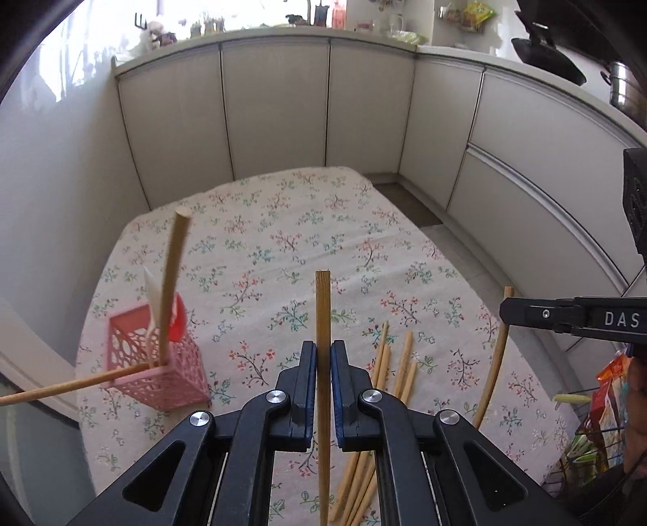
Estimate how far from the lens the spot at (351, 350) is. Maybe 0.279 metres.
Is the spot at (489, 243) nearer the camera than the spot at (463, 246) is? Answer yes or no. Yes.
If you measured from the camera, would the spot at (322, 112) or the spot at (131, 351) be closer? Pretty sure it's the spot at (131, 351).
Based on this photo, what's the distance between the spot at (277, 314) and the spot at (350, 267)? It comes to 0.133 metres.
